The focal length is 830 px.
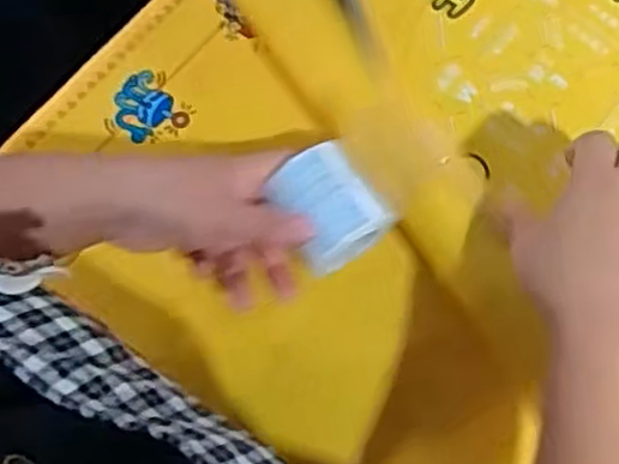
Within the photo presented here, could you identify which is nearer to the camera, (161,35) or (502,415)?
(502,415)

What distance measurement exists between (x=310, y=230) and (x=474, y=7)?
0.718ft

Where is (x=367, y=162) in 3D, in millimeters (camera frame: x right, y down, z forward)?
(41, -48, 566)

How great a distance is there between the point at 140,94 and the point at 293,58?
0.364 ft

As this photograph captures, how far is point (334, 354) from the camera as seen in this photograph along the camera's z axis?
567 mm

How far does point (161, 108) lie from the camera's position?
2.016 ft

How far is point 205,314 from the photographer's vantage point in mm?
580

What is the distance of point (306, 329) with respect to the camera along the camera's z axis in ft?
1.880

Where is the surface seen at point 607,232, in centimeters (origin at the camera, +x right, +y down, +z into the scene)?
(15.3, 0.0, 40.5)

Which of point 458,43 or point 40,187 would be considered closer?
point 40,187

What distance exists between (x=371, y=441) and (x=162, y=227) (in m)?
0.193

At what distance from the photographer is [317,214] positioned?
20.32 inches

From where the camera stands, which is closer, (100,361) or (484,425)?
(100,361)

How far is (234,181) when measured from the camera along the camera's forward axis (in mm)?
529

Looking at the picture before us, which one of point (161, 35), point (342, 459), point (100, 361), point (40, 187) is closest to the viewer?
point (100, 361)

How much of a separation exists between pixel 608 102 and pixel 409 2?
0.164 metres

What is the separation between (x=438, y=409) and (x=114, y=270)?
235mm

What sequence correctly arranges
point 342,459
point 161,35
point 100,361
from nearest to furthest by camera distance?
1. point 100,361
2. point 342,459
3. point 161,35

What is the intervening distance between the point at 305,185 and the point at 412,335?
0.127 m

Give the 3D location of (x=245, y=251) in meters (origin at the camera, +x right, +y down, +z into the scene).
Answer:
(-0.039, 0.012, 0.554)

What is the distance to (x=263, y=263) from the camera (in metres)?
0.556

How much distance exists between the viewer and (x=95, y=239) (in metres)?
0.523

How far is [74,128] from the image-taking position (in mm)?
623
